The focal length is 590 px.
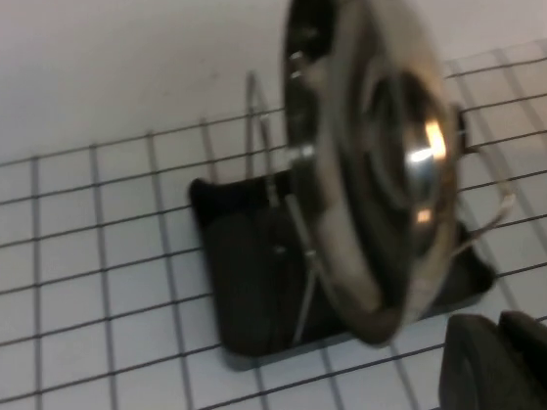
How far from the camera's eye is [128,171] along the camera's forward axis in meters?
0.535

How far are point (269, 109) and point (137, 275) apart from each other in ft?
0.702

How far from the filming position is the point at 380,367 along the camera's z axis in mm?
433

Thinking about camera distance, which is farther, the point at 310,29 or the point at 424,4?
the point at 424,4

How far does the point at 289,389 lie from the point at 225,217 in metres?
0.159

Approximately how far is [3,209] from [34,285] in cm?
8.4

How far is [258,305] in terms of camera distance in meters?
0.461

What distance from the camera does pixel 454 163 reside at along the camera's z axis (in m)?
0.248

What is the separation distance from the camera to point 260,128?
0.566 metres

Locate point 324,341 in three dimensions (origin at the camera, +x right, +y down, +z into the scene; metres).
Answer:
(0.037, 0.100, 0.433)

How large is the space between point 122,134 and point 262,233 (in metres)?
0.166

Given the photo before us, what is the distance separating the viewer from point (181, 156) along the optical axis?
0.548 m

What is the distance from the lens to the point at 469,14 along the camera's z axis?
0.578 meters

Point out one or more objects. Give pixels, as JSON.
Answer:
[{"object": "lid", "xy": [379, 151]}]

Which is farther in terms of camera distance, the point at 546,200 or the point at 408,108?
the point at 546,200

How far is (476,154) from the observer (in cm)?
55.6

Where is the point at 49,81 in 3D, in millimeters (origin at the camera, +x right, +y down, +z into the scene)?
(-181, -100, 476)
